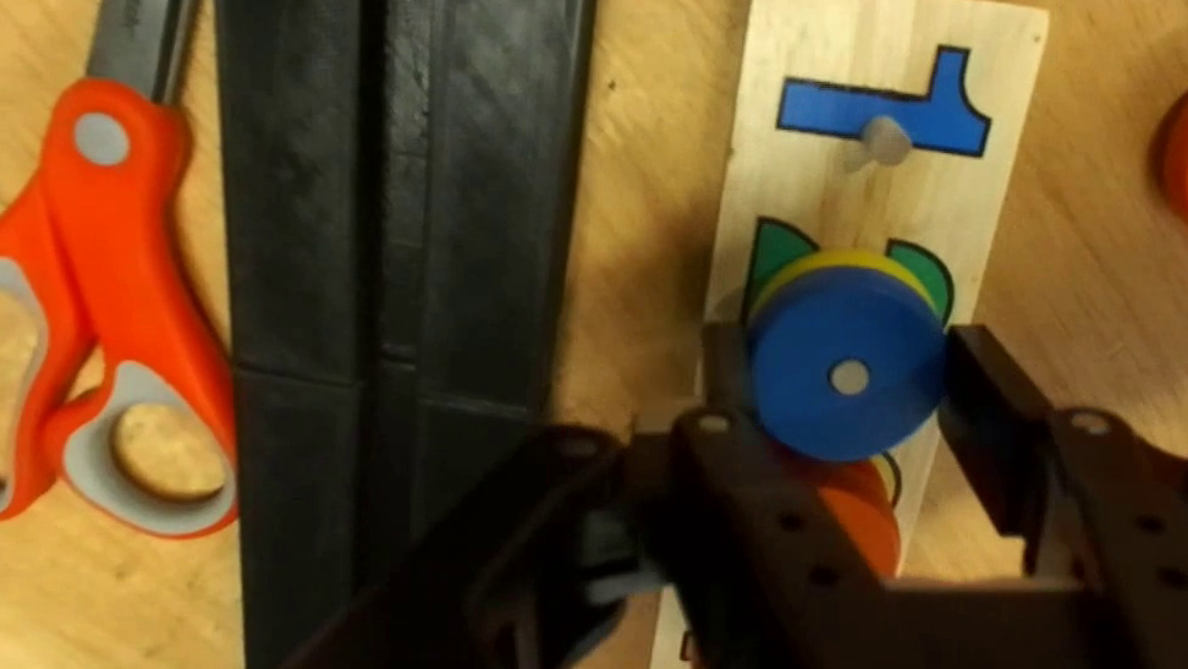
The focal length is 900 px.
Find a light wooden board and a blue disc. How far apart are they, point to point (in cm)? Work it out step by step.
Light wooden board: pixel (837, 31), depth ≈ 16.2 cm
Blue disc: pixel (843, 328), depth ≈ 15.5 cm
Offset in the image plane ≈ 5.3 cm
Depth offset = 16.2 - 15.5 = 0.7 cm
Distance = √(offset in the image plane² + depth offset²) = √(5.3² + 0.7²) = 5.3 cm
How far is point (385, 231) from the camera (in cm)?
18.1
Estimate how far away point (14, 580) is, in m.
0.228
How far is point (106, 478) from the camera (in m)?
0.204
